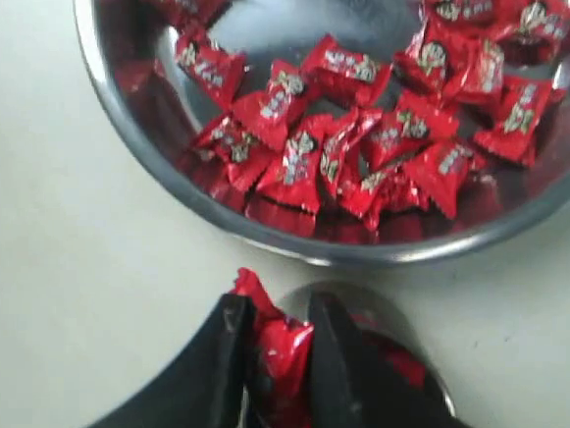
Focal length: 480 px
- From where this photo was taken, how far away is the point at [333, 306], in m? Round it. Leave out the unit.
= 0.11
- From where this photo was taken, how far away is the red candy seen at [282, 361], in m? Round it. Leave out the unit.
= 0.09
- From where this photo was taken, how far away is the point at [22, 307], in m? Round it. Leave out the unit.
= 0.23
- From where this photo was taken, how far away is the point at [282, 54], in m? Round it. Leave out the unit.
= 0.22
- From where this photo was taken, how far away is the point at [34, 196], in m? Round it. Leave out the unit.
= 0.23
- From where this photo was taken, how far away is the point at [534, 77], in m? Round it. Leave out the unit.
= 0.21
